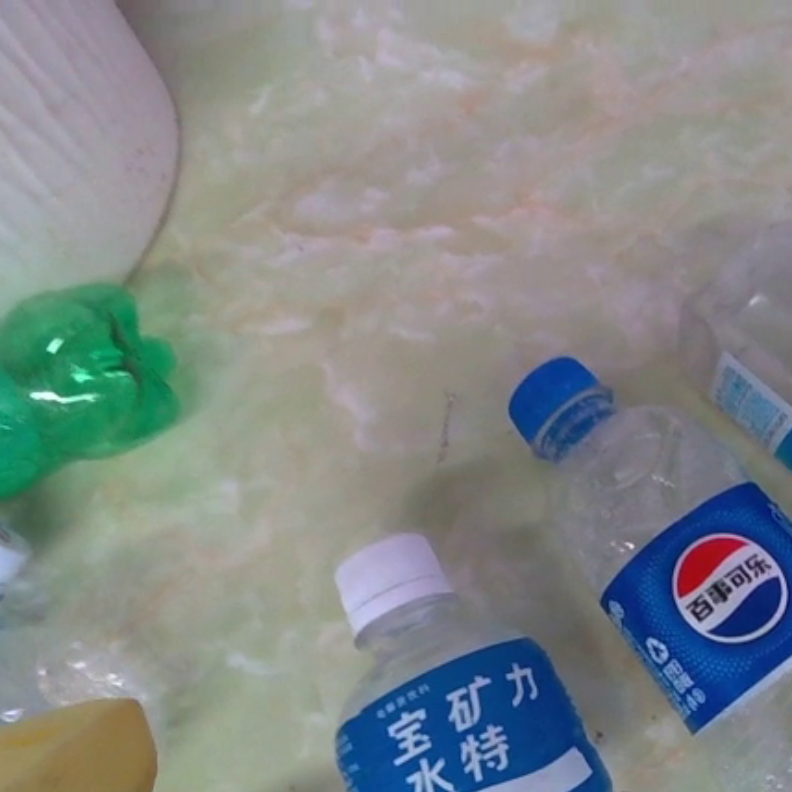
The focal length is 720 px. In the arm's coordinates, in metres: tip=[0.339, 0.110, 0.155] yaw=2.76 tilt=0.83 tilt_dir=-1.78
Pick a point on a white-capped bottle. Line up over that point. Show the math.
White-capped bottle: at (463, 742)
Spot straight below the gripper: (578, 728)
Offset right in the image ≈ -0.026 m
Offset up in the image ≈ -0.003 m
Image right, in the arm's axes = (cos(yaw), sin(yaw)) = (cos(2.76), sin(2.76)) = (-0.928, 0.372)
Image up, in the arm's axes = (-sin(yaw), cos(yaw)) = (-0.372, -0.928)
Move = offset right * image right + offset up * image up = -0.026 * (-0.928, 0.372) + (-0.003) * (-0.372, -0.928) = (0.025, -0.007) m
Target = tip + move = (0.339, 0.110) + (0.025, -0.007) = (0.364, 0.103) m
Distance to move = sqrt(0.025^2 + (-0.007)^2) = 0.026 m
Lined up before the move (within 0.02 m)? 0.026 >= 0.02, so no
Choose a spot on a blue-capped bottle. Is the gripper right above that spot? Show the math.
Blue-capped bottle: at (731, 613)
Spot straight below the gripper: (578, 728)
Offset right in the image ≈ 0.039 m
Offset up in the image ≈ 0.024 m
Image right, in the arm's axes = (cos(yaw), sin(yaw)) = (cos(2.76), sin(2.76)) = (-0.928, 0.372)
Image up, in the arm's axes = (-sin(yaw), cos(yaw)) = (-0.372, -0.928)
Move = offset right * image right + offset up * image up = 0.039 * (-0.928, 0.372) + 0.024 * (-0.372, -0.928) = (-0.045, -0.008) m
Target = tip + move = (0.339, 0.110) + (-0.045, -0.008) = (0.294, 0.102) m
Distance to move = sqrt((-0.045)^2 + (-0.008)^2) = 0.046 m
Lined up (within 0.02 m)? 0.046 >= 0.02, so no
